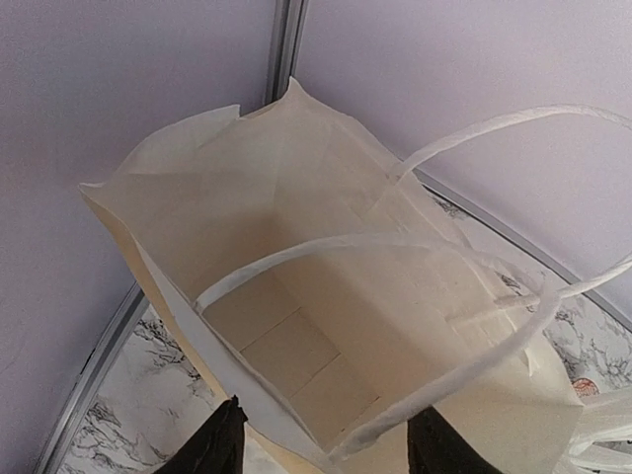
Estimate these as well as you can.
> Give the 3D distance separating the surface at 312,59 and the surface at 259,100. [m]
0.100 m
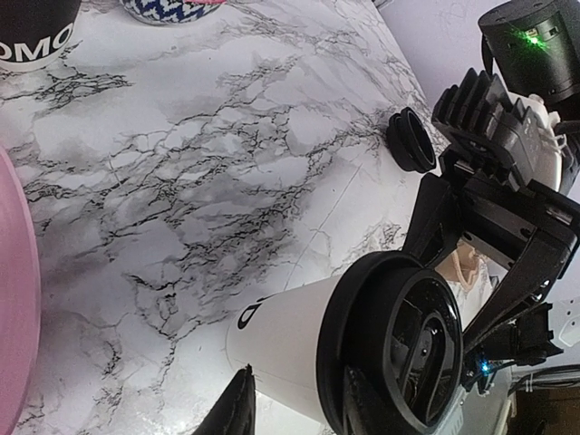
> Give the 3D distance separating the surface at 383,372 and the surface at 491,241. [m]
0.135 m
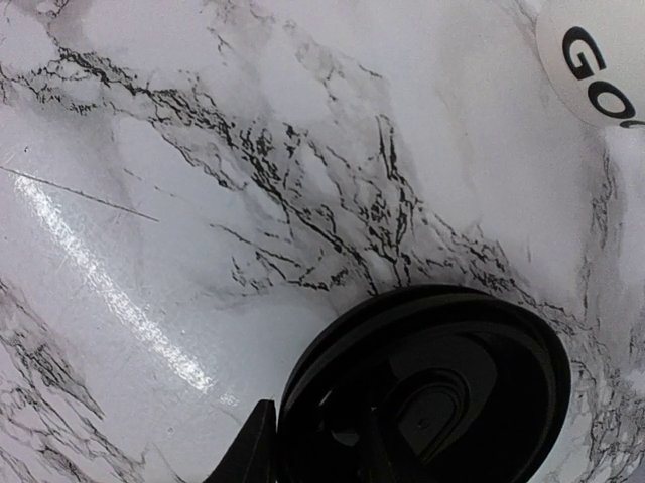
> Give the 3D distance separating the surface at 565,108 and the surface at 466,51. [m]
0.049 m
